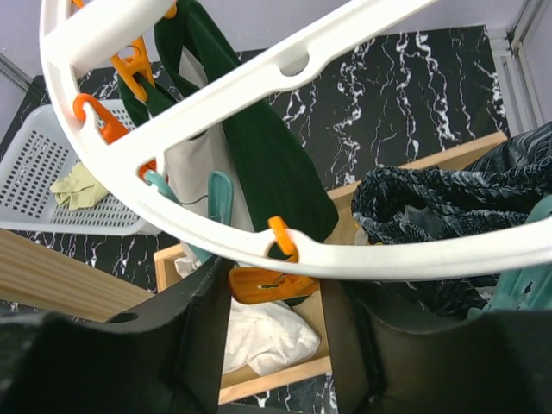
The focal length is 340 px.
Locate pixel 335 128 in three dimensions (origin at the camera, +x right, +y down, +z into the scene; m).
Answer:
(0.104, -0.154, 0.629)

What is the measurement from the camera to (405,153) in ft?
1.896

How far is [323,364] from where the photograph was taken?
0.423m

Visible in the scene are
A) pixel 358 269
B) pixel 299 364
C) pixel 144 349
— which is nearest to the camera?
pixel 144 349

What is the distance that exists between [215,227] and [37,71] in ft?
3.535

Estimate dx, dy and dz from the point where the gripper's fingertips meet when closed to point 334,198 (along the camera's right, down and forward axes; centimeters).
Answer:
(8.4, -3.7, 36.2)

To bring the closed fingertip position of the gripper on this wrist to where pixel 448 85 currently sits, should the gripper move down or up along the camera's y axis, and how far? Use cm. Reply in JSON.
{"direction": "up", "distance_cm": 25.0}

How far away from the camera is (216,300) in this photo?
0.112 meters

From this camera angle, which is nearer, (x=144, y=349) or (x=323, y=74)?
(x=144, y=349)

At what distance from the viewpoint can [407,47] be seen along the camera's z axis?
2.219ft

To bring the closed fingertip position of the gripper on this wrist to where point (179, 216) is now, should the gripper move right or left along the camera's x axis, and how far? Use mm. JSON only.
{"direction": "left", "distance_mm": 28}

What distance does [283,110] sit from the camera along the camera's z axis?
674mm

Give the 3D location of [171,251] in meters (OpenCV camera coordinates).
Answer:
(-0.170, 0.064, 0.531)

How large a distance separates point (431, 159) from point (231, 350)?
1.328 feet

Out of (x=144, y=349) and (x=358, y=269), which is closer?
(x=144, y=349)

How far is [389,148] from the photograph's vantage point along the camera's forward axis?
23.14 inches

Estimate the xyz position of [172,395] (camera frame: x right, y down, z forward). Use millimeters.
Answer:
(-22, 38, 69)

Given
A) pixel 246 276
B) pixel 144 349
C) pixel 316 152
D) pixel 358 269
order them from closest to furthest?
1. pixel 144 349
2. pixel 358 269
3. pixel 246 276
4. pixel 316 152

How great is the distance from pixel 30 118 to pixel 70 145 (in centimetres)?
8.8

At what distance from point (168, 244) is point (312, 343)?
0.306m

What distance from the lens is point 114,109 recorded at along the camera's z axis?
2.090 ft

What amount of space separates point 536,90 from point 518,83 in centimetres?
3.0

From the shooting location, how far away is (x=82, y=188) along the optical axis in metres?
0.672

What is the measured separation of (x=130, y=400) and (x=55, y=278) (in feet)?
0.944

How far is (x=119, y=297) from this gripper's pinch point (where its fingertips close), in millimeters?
283

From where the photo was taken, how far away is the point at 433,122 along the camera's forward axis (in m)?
0.592

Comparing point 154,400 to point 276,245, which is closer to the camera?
point 154,400
